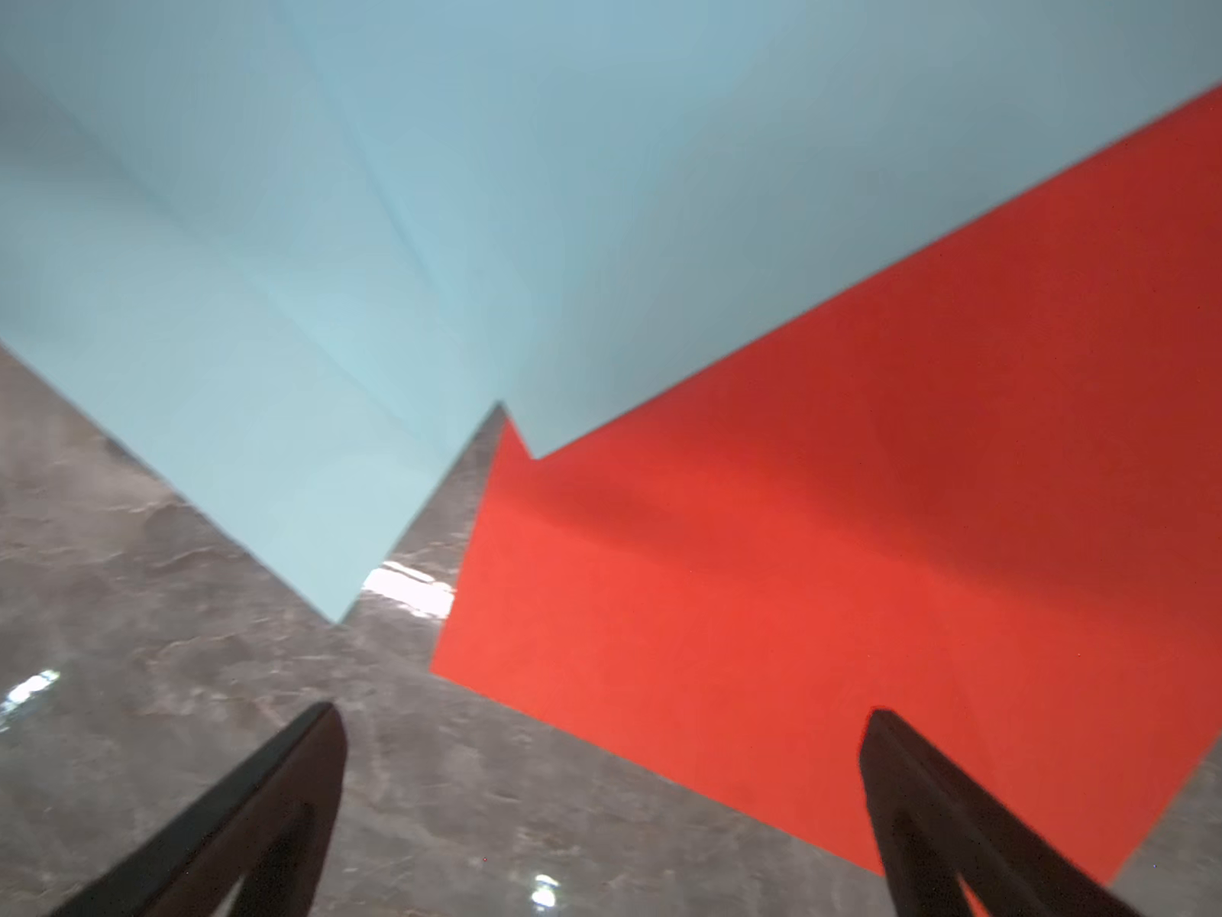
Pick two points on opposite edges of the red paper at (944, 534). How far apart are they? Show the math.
Real size ≈ 16.3 cm
Endpoints: (831, 300), (1109, 876)
Apparent size = √((1109 - 831)² + (876 - 300)²) = 640 px
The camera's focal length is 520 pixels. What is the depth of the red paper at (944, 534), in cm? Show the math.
Distance = focal length · real size / apparent size = 520 · 16.3 / 640 = 13.2 cm
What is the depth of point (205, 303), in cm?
13.6
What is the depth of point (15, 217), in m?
0.14
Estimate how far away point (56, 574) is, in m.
0.16
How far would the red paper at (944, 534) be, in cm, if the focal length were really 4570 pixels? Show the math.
Distance = focal length · real size / apparent size = 4570 · 16.3 / 640 = 116.4 cm
